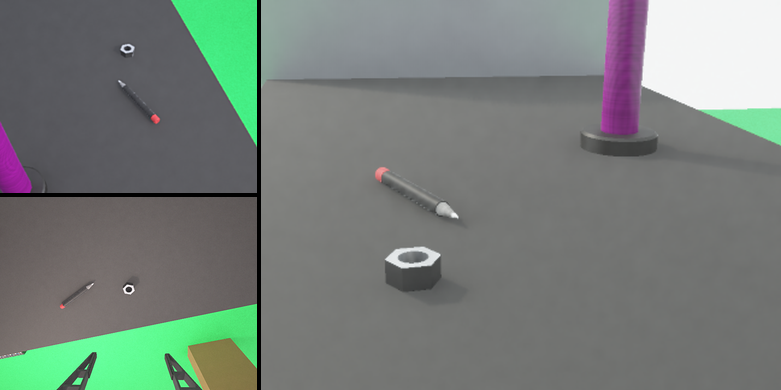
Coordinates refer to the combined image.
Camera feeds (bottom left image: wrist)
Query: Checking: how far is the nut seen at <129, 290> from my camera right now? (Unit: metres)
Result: 0.409
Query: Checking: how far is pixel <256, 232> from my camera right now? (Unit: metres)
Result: 0.342
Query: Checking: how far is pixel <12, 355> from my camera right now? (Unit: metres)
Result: 1.354
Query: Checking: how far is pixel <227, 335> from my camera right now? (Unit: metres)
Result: 1.942
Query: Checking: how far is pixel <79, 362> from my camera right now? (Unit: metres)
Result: 2.113
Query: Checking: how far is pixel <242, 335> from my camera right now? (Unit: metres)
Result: 1.961
